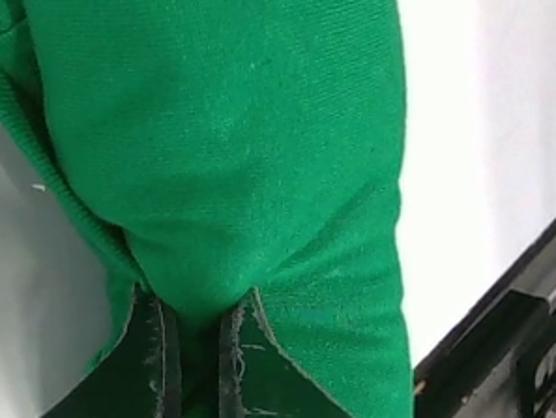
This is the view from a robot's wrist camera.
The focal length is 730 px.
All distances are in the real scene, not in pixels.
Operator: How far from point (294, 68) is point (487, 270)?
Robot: 21.6 cm
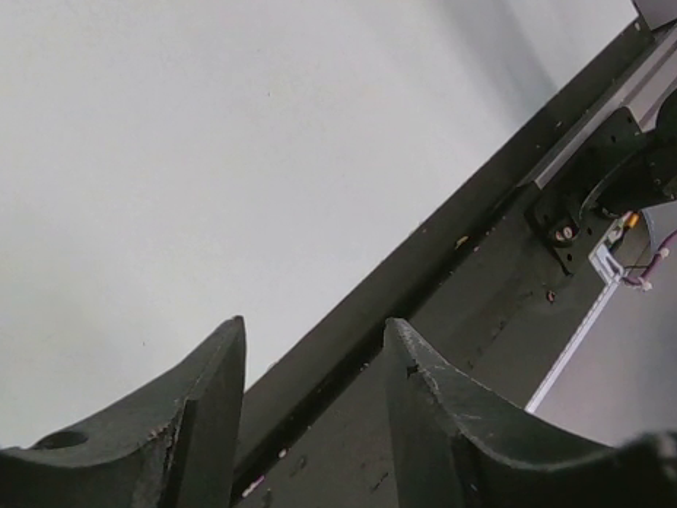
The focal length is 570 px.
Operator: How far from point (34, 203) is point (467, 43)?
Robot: 36.1 cm
